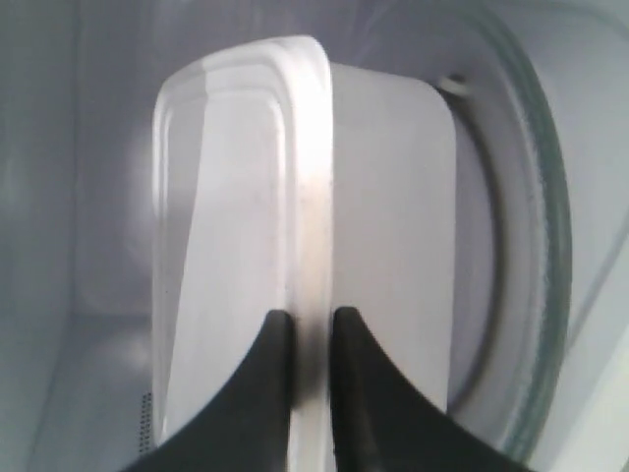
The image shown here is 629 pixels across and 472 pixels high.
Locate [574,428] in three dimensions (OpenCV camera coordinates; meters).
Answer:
(0.093, 0.076, 0.174)

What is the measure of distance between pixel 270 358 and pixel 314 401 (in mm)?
19

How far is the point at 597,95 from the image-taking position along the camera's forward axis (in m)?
0.145

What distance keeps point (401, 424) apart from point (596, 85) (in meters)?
0.125

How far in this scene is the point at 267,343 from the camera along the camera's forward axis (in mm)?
97

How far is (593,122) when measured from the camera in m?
0.147

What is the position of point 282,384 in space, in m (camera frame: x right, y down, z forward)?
(-0.005, 0.029, 0.084)

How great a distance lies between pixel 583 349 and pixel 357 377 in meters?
0.112

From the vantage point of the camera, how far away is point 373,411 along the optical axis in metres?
0.073

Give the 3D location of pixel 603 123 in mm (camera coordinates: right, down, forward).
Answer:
(85, -27, 143)

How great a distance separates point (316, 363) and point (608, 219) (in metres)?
0.099

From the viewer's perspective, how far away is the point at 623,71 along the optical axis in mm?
137

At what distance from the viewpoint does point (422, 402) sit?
0.076 meters

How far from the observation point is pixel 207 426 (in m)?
0.069

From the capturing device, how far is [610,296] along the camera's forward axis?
14.8 cm

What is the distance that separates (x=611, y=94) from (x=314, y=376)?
0.383ft

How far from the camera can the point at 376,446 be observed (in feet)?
0.207
